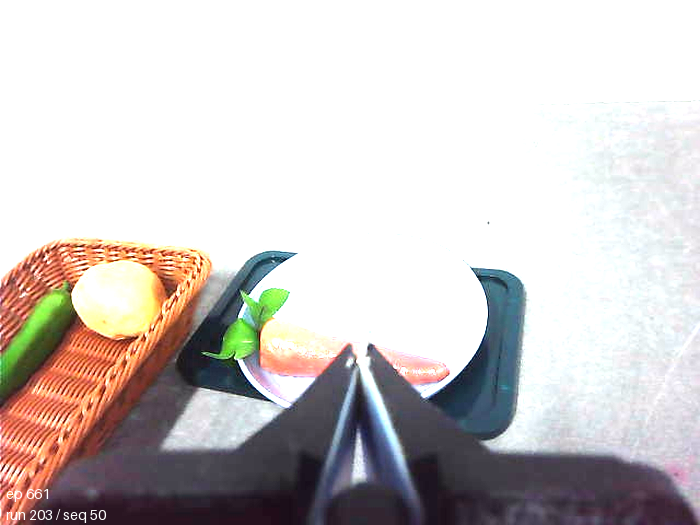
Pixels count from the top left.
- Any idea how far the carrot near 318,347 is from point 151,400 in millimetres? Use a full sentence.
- The segment joining the carrot near 318,347 and point 151,400 has a length of 146 mm.
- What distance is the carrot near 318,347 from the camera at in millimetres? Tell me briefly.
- The scene depth at the carrot near 318,347 is 354 mm.
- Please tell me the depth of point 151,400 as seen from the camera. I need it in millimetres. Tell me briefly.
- Point 151,400 lies at roughly 389 mm from the camera.
